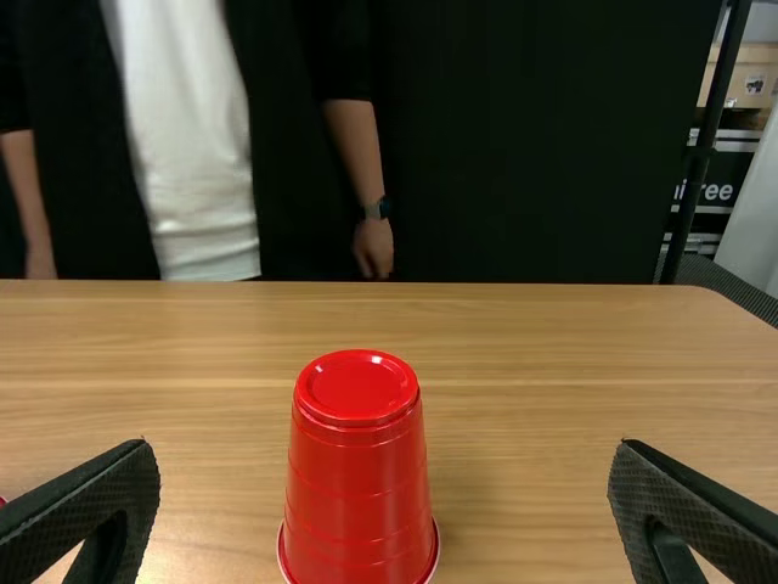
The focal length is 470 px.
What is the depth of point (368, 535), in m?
0.225
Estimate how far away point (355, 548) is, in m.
0.225
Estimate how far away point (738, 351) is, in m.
0.484
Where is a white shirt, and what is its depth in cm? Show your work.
Pixel: (185, 91)
Endpoints: (131, 147), (249, 124)
Span in pixels = sqrt((249 - 131)^2 + (147 - 124)^2) = 120 px
Physical span ≈ 15.4 cm
Depth = focal length * physical span / span in pixels = 470 * 15.4 / 120 = 60.3 cm
